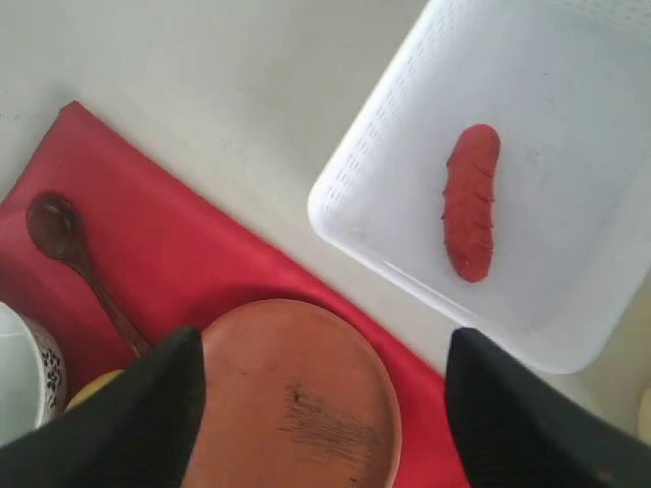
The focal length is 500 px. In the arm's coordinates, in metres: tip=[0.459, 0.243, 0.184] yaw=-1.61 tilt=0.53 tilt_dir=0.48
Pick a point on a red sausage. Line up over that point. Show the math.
Red sausage: pixel (473, 160)
Where the gripper would land: (410, 308)
Error right in the picture ≈ 0.039 m
Error up in the picture ≈ 0.090 m
Picture right, in the arm's axes = (cos(yaw), sin(yaw)) = (cos(-1.61), sin(-1.61)) = (-0.039, -0.999)
Picture up, in the arm's axes = (-sin(yaw), cos(yaw)) = (0.999, -0.039)
Move = error right · picture right + error up · picture up = 0.039 · (-0.039, -0.999) + 0.090 · (0.999, -0.039) = (0.088, -0.042) m
Target = tip + move = (0.459, 0.243) + (0.088, -0.042) = (0.547, 0.201) m
Length of the move = √(0.088² + (-0.042)²) = 0.098 m
Lined up already (within 0.02 m)? 0.098 ≥ 0.02, so no
